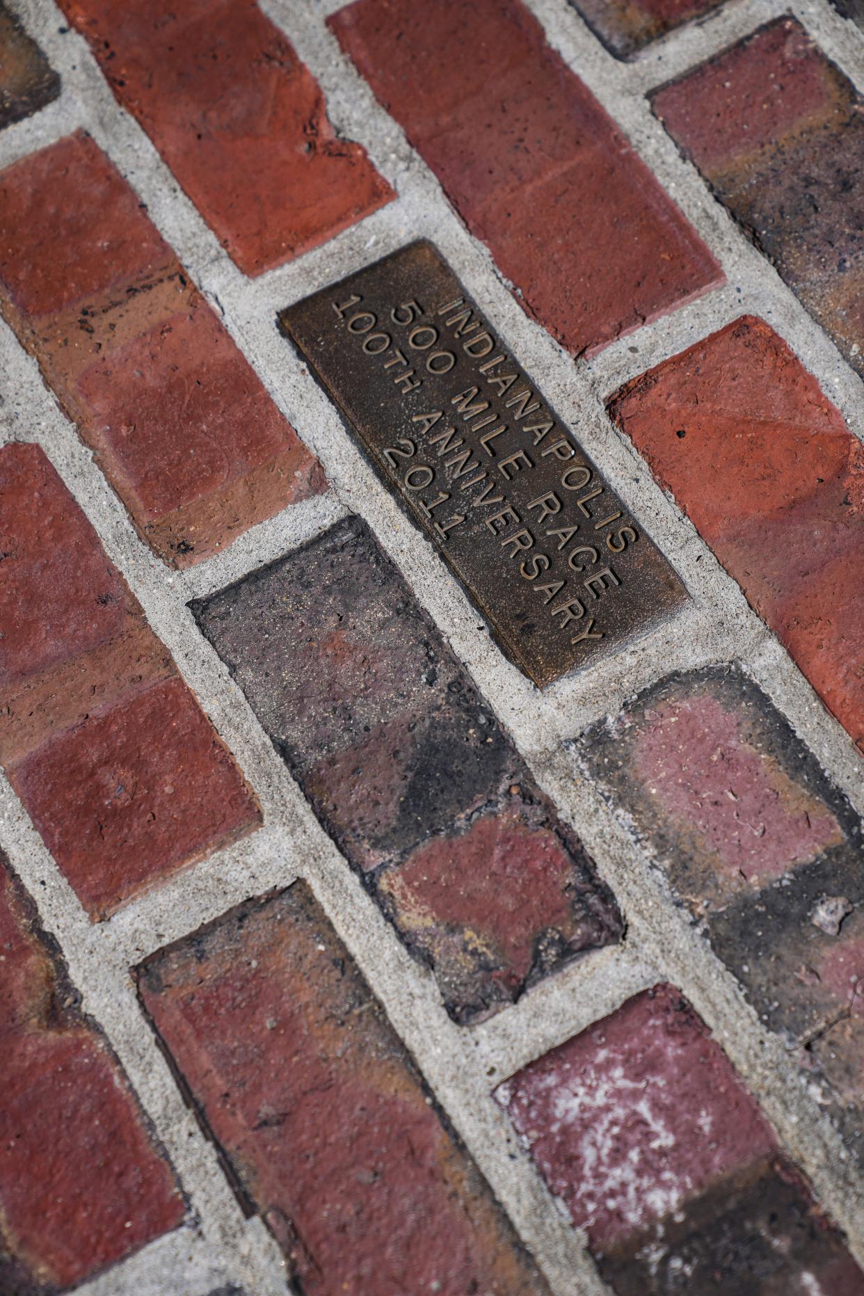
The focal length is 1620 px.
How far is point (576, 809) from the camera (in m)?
0.630
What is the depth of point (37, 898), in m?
0.640
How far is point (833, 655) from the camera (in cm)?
63.8
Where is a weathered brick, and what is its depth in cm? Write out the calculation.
Position in the image: (411, 770)
Edge pixels: (275, 564), (547, 972)
Apparent span = √((547 − 275)² + (972 − 564)²) = 490 px
Real span ≈ 19.3 cm
Depth = focal length × real span ÷ apparent span = 1620 × 19.3 ÷ 490 = 63.8 cm
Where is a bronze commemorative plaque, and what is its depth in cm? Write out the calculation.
Position in the image: (485, 463)
Edge pixels: (345, 280), (620, 642)
Apparent span = √((620 − 345)² + (642 − 280)²) = 455 px
Real span ≈ 18.7 cm
Depth = focal length × real span ÷ apparent span = 1620 × 18.7 ÷ 455 = 66.6 cm
